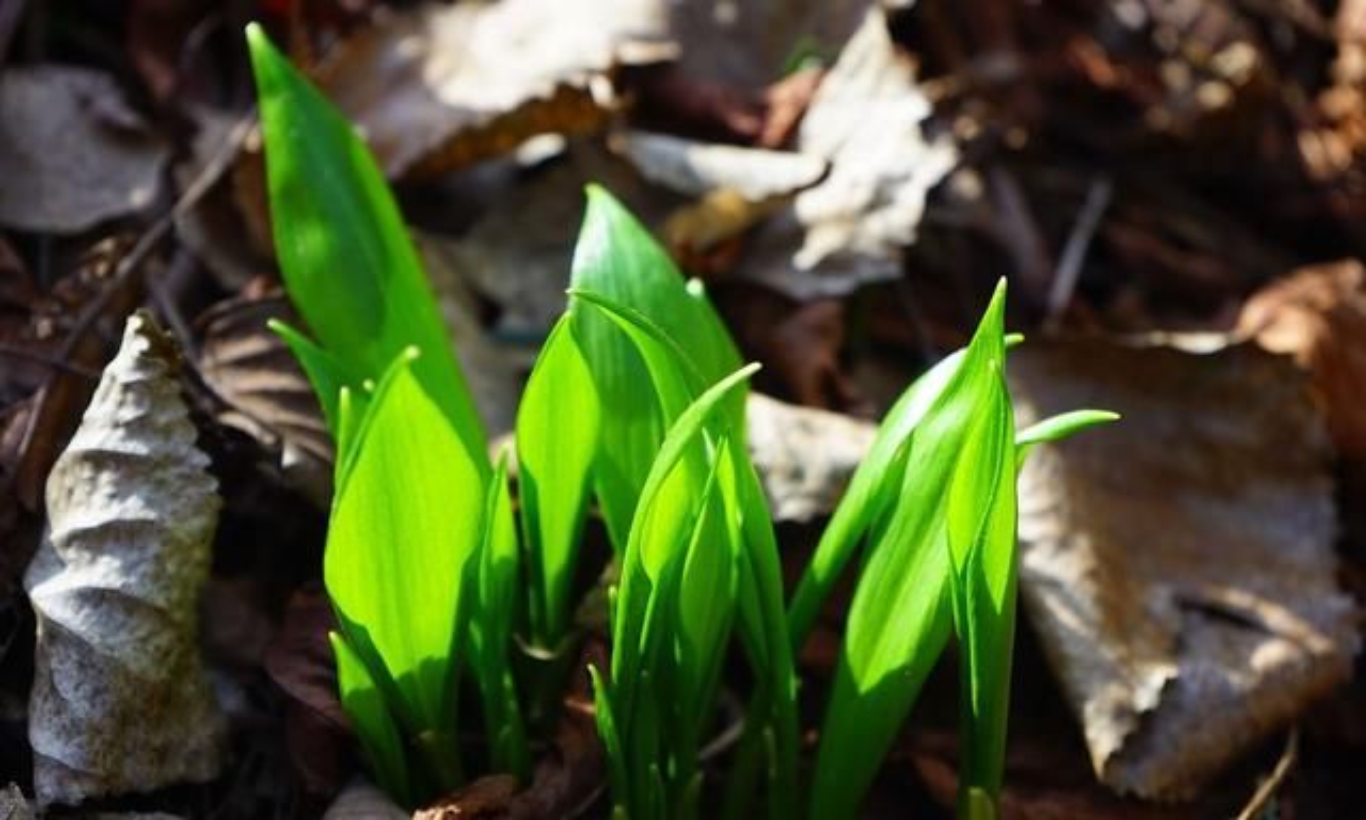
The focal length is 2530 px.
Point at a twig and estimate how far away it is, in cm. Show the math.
Location: (1076, 248)
Edge pixels: (1046, 325), (1104, 178)
Apparent span = sqrt((1104 - 1046)^2 + (325 - 178)^2) = 158 px
Real span ≈ 3.0 cm
Distance from the camera = focal length * real span / apparent span = 2530 * 3.0 / 158 = 48.0 cm
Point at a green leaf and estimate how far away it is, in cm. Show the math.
Location: (351, 242)
Edge pixels: (248, 28), (483, 468)
Apparent span = sqrt((483 - 248)^2 + (468 - 28)^2) = 499 px
Real span ≈ 7.0 cm
Distance from the camera = focal length * real span / apparent span = 2530 * 7.0 / 499 = 35.5 cm
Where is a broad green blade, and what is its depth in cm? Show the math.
Location: (901, 581)
Edge pixels: (833, 812), (999, 287)
Apparent span = sqrt((999 - 833)^2 + (812 - 287)^2) = 551 px
Real span ≈ 7.2 cm
Distance from the camera = focal length * real span / apparent span = 2530 * 7.2 / 551 = 33.1 cm
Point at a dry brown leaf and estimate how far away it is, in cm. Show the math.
Location: (126, 592)
Edge pixels: (114, 793), (139, 314)
Apparent span = sqrt((139 - 114)^2 + (793 - 314)^2) = 480 px
Real span ≈ 6.6 cm
Distance from the camera = focal length * real span / apparent span = 2530 * 6.6 / 480 = 34.8 cm
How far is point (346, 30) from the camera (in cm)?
46.7
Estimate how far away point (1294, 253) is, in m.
0.512
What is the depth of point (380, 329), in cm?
35.6
